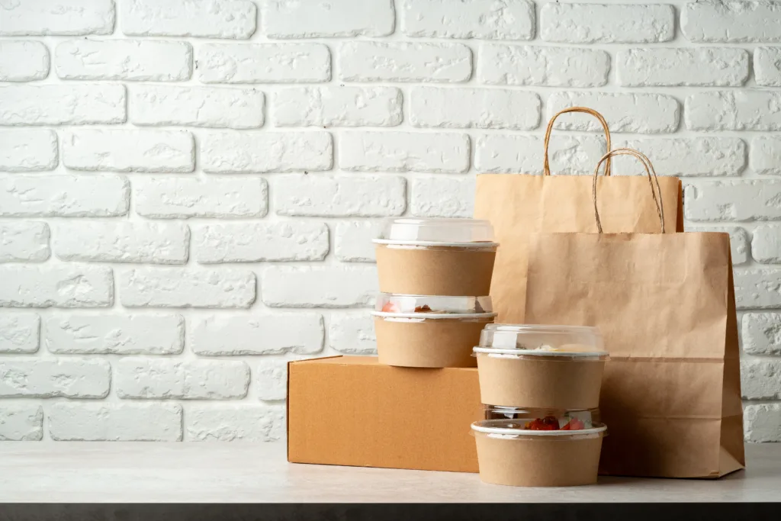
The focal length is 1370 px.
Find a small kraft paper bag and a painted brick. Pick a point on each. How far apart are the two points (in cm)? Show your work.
Small kraft paper bag: pixel (650, 338), depth ≈ 148.8 cm
Painted brick: pixel (115, 333), depth ≈ 199.8 cm
Gap across the image ≈ 68.4 cm
Depth gap = 199.8 − 148.8 = 51.0 cm
Straight-line distance = √(gap across the image² + depth gap²) = √(68.4² + 51.0²) = 85.3 cm
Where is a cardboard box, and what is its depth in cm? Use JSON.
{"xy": [381, 414], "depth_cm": 154.6}
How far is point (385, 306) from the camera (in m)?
1.56
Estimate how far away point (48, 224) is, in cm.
199.9
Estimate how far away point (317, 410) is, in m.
1.58
